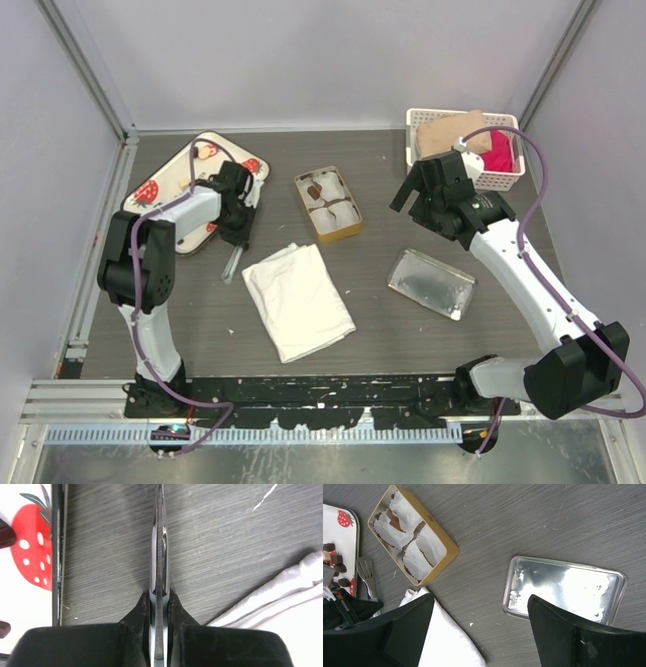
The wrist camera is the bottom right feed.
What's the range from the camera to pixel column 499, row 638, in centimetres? Roughly 36 cm
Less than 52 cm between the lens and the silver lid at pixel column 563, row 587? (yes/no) Yes
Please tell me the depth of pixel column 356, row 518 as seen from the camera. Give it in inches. Roughly 17 in
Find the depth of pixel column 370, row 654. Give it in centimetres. Roughly 7 cm
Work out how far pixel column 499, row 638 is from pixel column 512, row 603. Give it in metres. Roughly 0.09 m
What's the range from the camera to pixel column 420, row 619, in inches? Roughly 5 in
